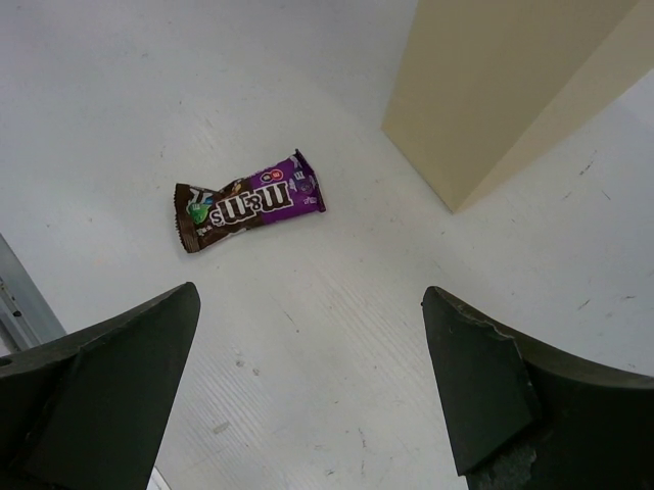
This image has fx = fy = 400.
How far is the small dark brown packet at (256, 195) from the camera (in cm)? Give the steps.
True span ≈ 12.6 cm
Endpoints: (175, 221), (315, 177)
Apparent span = sqrt((315 - 175)^2 + (221 - 177)^2) = 147 px
Distance from the camera = focal length * true span / apparent span = 400 * 12.6 / 147 = 34.3 cm
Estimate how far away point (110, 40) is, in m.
0.40
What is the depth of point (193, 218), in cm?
34.2
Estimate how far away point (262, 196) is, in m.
0.34
